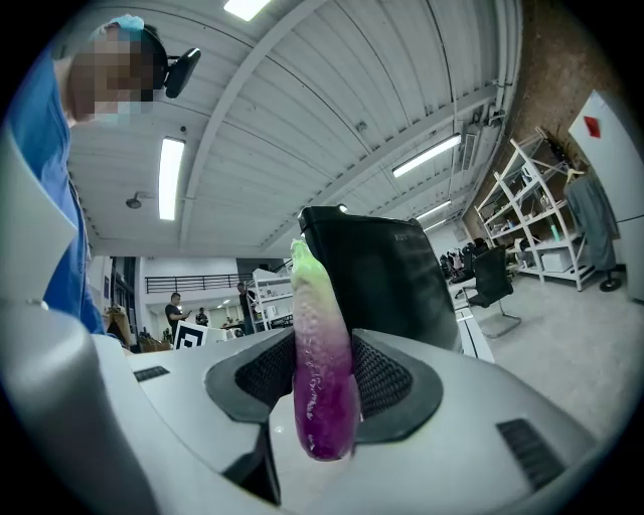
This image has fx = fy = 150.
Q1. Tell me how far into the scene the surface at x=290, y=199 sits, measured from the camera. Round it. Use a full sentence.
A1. The estimated depth of the surface at x=290, y=199 from the camera is 2.6 m.

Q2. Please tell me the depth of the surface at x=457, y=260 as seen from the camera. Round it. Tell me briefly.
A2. The surface at x=457, y=260 sits 4.3 m from the camera.

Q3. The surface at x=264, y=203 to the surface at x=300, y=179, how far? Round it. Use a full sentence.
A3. Measured point to point, the surface at x=264, y=203 and the surface at x=300, y=179 are 0.8 m apart.

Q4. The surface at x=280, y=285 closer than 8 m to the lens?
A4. yep

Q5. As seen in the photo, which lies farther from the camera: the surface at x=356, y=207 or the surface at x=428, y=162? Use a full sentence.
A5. Out of the surface at x=356, y=207 and the surface at x=428, y=162, the one further from the camera is the surface at x=356, y=207.

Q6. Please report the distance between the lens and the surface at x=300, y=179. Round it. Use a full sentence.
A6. The distance from the camera to the surface at x=300, y=179 is 2.2 m.

